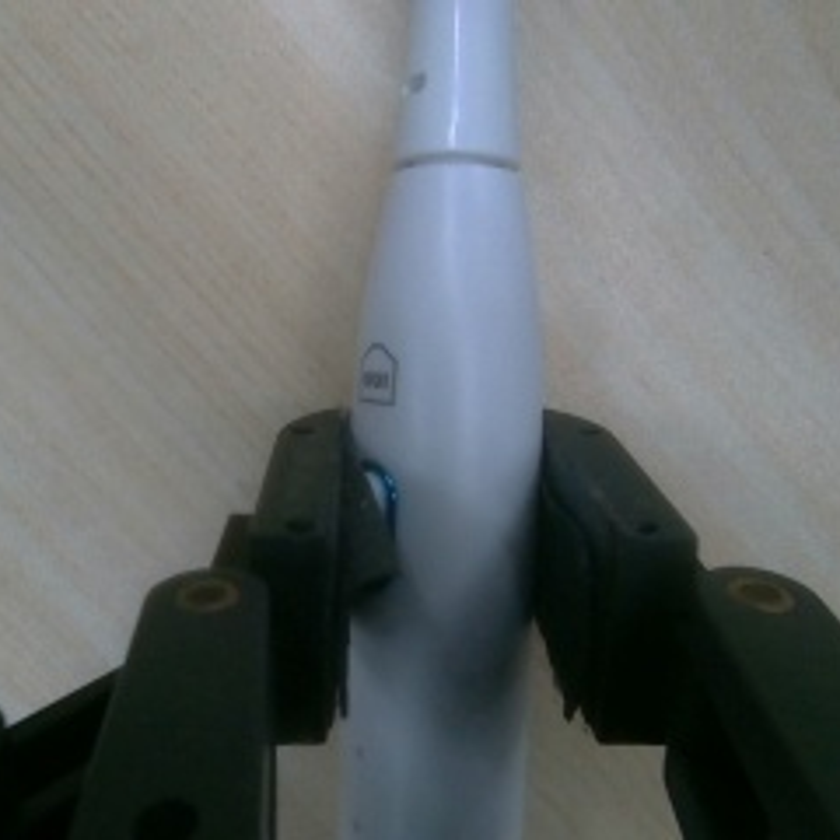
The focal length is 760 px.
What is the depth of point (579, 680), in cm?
7.6
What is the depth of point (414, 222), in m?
0.08
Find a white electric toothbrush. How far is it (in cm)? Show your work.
Location: (449, 435)
Endpoints: (351, 418), (540, 422)
Span in pixels = √((540 - 351)² + (422 - 418)²) = 189 px
Real span ≈ 2.1 cm
Depth = focal length × real span / span in pixels = 760 × 2.1 / 189 = 8.4 cm
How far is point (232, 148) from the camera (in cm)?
11.2
